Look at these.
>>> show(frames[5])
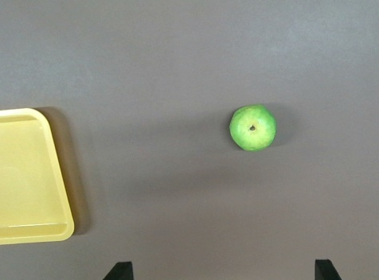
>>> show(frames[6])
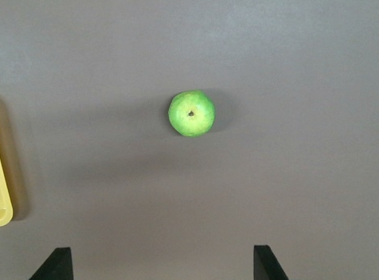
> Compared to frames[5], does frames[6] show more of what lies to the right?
yes
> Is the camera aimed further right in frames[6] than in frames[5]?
yes
